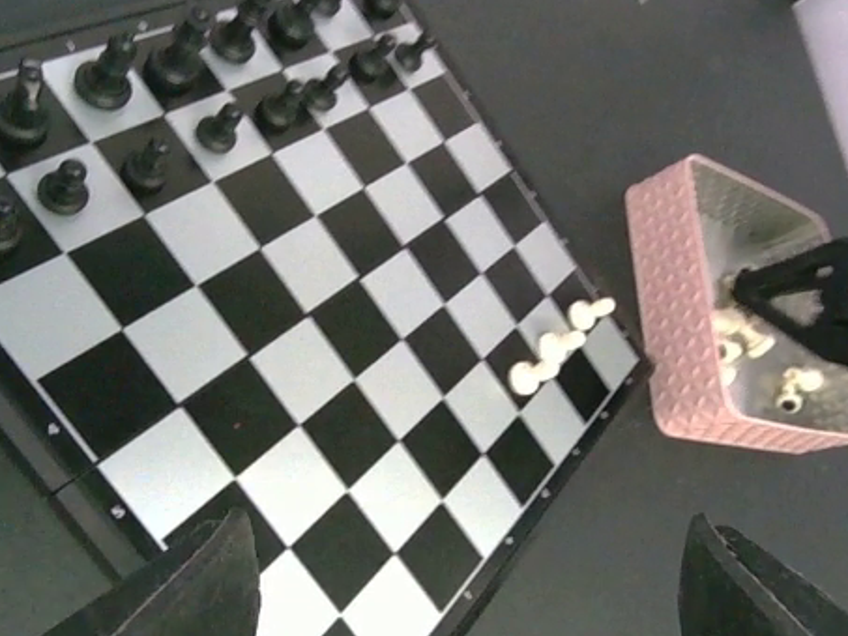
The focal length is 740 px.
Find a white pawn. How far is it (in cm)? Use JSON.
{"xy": [583, 313], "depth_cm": 39.0}
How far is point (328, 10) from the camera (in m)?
0.350
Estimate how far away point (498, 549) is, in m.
0.318
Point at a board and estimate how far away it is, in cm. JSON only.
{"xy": [283, 335], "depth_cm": 28.6}
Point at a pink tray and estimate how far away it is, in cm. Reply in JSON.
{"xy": [757, 229], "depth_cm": 57.2}
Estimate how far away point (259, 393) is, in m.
0.273
